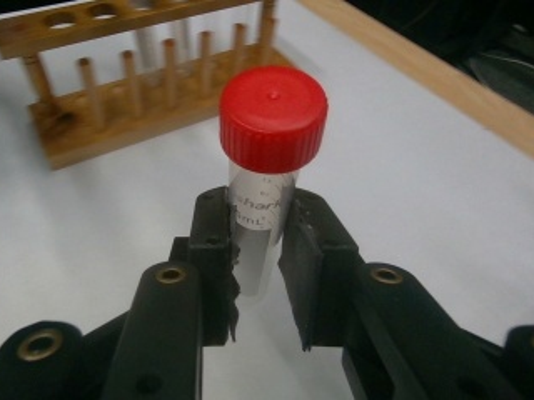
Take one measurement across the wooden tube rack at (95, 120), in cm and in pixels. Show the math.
True size ≈ 19.2 cm
Edges: (36, 91), (272, 19)
Apparent size = √((272 - 36)² + (91 - 19)²) = 247 px
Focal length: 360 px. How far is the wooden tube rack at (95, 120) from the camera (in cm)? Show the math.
Distance from the camera = focal length · true size / apparent size = 360 · 19.2 / 247 = 28.0 cm
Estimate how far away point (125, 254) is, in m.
0.235
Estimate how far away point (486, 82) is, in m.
1.458
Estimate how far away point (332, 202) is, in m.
0.269
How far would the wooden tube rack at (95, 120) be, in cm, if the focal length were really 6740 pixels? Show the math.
Distance from the camera = focal length · true size / apparent size = 6740 · 19.2 / 247 = 523.9 cm
